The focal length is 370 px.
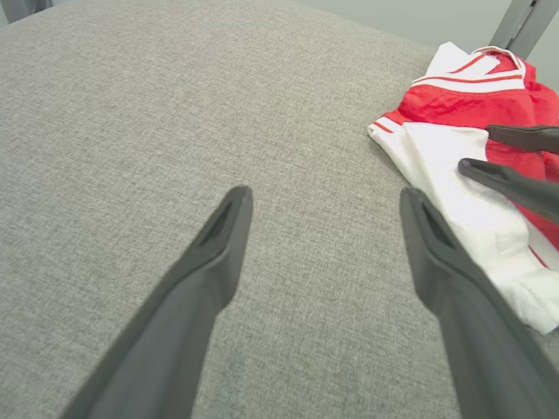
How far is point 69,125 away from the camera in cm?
22.6

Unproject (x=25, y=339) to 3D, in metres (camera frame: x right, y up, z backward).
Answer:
(-0.104, -0.053, -0.160)

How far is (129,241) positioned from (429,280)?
0.150 metres

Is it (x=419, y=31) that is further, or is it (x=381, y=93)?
(x=419, y=31)

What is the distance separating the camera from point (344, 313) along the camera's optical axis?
0.564 feet

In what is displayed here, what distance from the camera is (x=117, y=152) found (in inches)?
8.50

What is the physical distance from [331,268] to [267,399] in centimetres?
6.4

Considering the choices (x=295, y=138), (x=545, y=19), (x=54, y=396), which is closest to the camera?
(x=54, y=396)

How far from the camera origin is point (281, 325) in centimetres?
16.8

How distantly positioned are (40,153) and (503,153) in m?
0.278

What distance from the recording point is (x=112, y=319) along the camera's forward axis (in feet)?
0.544

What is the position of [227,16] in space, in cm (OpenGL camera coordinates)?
(-5.1, 19.1, -34.9)

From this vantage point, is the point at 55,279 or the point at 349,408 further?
the point at 55,279

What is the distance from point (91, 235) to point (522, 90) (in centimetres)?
29.4

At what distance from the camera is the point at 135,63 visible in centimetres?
27.3

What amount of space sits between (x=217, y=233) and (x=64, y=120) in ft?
0.630

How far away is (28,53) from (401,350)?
32.1cm

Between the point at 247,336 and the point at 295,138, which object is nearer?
the point at 247,336

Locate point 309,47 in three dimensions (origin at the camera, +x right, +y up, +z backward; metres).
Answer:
(0.028, 0.149, -0.322)

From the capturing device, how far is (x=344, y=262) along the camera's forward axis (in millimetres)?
186

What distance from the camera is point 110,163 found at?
21.1 centimetres

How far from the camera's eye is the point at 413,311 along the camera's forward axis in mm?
174

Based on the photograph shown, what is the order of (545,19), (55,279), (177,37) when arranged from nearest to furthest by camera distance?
(55,279) < (177,37) < (545,19)
